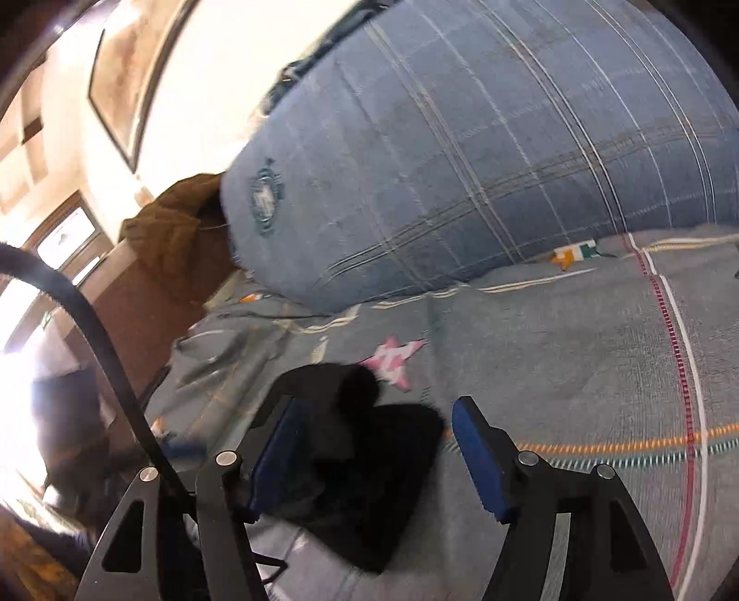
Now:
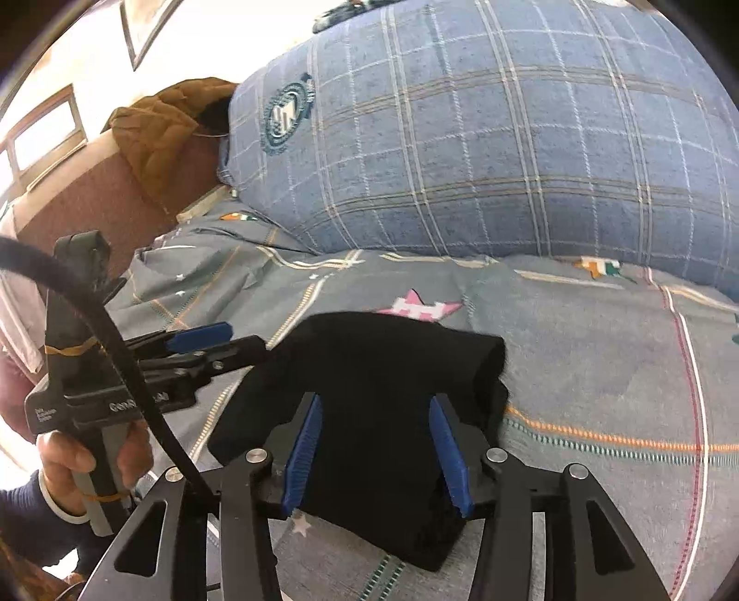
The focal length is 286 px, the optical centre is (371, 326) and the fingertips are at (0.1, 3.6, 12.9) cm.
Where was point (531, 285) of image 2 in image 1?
[490, 301]
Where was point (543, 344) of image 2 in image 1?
[495, 362]
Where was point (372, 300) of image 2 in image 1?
[361, 352]
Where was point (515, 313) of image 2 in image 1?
[472, 335]
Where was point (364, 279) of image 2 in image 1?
[357, 333]
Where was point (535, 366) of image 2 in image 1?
[491, 385]
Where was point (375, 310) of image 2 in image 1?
[360, 362]
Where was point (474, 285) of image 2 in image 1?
[440, 316]
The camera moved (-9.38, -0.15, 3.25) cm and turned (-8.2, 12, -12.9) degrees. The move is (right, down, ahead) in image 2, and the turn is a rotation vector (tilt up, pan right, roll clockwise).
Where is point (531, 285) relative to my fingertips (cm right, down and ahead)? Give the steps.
In image 1: (490, 301)
Lens distortion: too large to triangulate
Estimated depth ≈ 26.4 cm
Right of the camera ≈ 16.9 cm
Down from the camera ≈ -4.3 cm
From the fingertips = (right, down, depth) - fingertips = (16.9, -4.3, 26.4) - (0.1, 3.6, 12.9) = (16.8, -7.9, 13.5) cm
Would closing now pinch that exact spot? no
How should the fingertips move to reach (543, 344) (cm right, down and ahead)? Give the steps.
In image 1: (495, 362)
Lens distortion: too large to triangulate
Estimated depth ≈ 20.8 cm
Right of the camera ≈ 14.4 cm
Down from the camera ≈ 1.5 cm
From the fingertips = (right, down, depth) - fingertips = (14.4, 1.5, 20.8) - (0.1, 3.6, 12.9) = (14.3, -2.1, 7.9) cm
Would closing now pinch that exact spot? no
